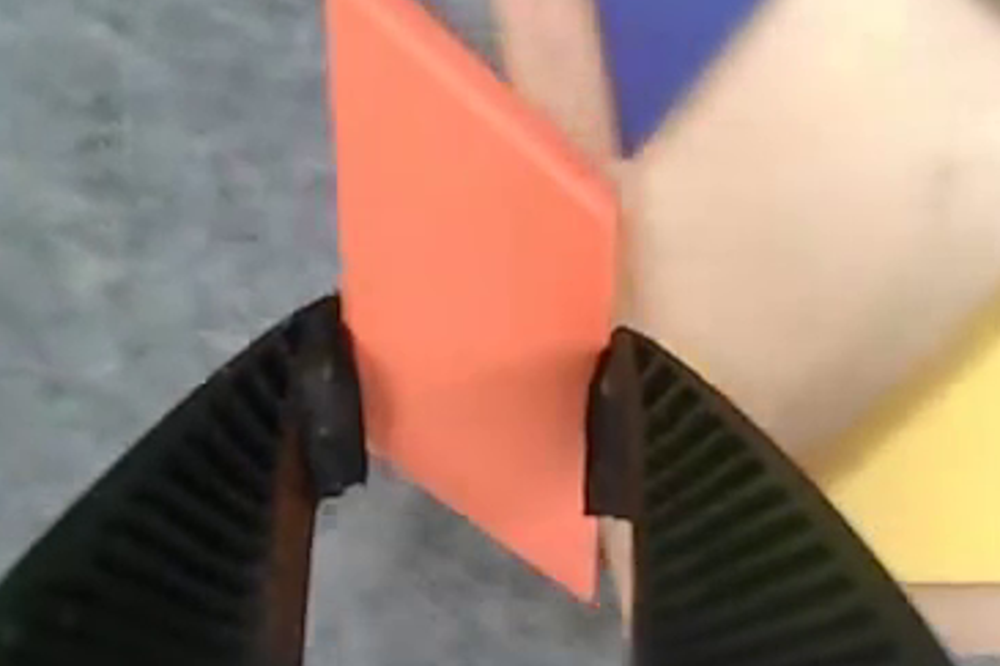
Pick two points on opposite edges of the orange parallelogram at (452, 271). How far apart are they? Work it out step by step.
Actual span ≈ 3.0 cm
Opposite edges: (339, 278), (618, 261)
Span in pixels = √((618 − 339)² + (278 − 261)²) = 280 px
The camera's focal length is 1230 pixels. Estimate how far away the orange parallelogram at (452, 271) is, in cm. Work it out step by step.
Distance = focal length × actual span / span in pixels = 1230 × 3.0 / 280 = 13.2 cm
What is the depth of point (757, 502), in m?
0.102
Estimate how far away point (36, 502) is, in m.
0.174
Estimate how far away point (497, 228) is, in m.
0.122
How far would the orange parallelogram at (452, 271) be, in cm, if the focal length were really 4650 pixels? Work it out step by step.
Distance = focal length × actual span / span in pixels = 4650 × 3.0 / 280 = 49.8 cm
